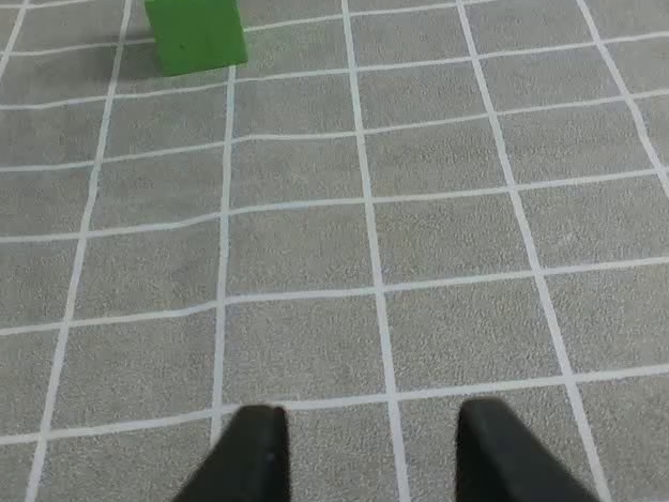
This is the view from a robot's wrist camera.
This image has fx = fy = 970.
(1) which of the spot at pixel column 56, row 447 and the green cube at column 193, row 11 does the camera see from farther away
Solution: the green cube at column 193, row 11
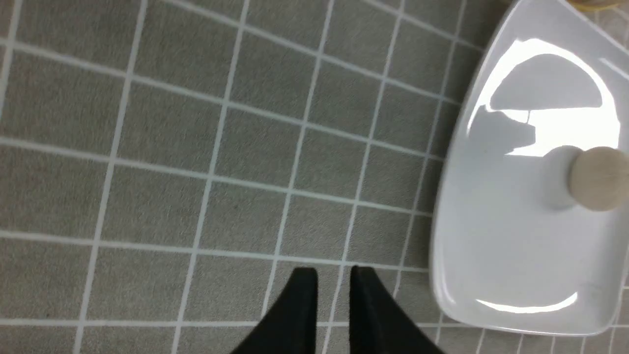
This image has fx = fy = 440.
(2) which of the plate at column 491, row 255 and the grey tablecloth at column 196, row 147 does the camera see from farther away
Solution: the plate
